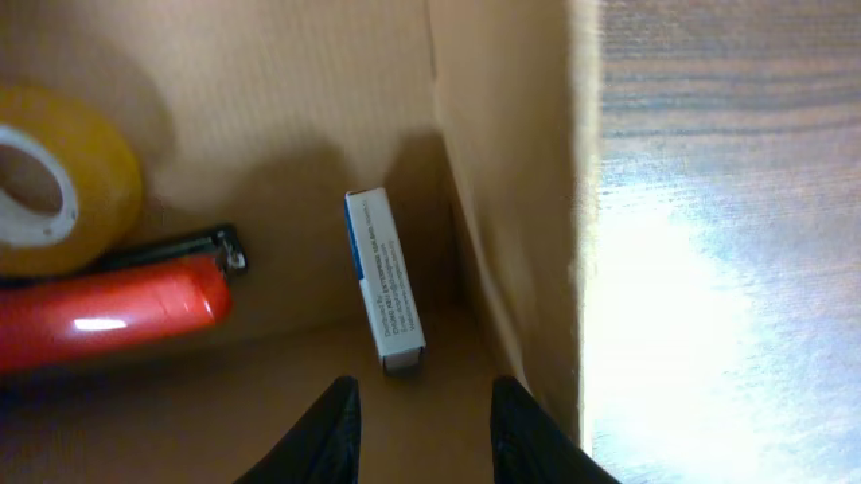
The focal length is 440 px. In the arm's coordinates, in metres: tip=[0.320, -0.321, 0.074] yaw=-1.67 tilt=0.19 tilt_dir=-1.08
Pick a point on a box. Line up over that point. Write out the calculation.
Box: pixel (374, 244)
Spot straight below the gripper: (411, 330)
Error right in the image ~ -0.009 m
Error up in the image ~ 0.018 m
Image right, in the arm's axes = (cos(yaw), sin(yaw)) = (cos(-1.67), sin(-1.67)) = (-0.099, -0.995)
Image up, in the arm's axes = (-sin(yaw), cos(yaw)) = (0.995, -0.099)
Move = error right * image right + error up * image up = -0.009 * (-0.099, -0.995) + 0.018 * (0.995, -0.099) = (0.019, 0.007) m
Target = tip + move = (0.320, -0.321) + (0.019, 0.007) = (0.339, -0.314) m
Distance to move = sqrt(0.019**2 + 0.007**2) = 0.02025 m
Lined up to begin with (within 0.02 m)? 0.02025 >= 0.02, so no
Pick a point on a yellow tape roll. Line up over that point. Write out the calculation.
Yellow tape roll: pixel (55, 129)
Spot straight below the gripper: (411, 330)
Error right in the image ~ -0.100 m
Error up in the image ~ 0.051 m
Image right, in the arm's axes = (cos(yaw), sin(yaw)) = (cos(-1.67), sin(-1.67)) = (-0.099, -0.995)
Image up, in the arm's axes = (-sin(yaw), cos(yaw)) = (0.995, -0.099)
Move = error right * image right + error up * image up = -0.100 * (-0.099, -0.995) + 0.051 * (0.995, -0.099) = (0.061, 0.094) m
Target = tip + move = (0.320, -0.321) + (0.061, 0.094) = (0.381, -0.227) m
Distance to move = sqrt(0.061**2 + 0.094**2) = 0.112 m
Lined up to begin with (within 0.02 m)? 0.112 >= 0.02, so no
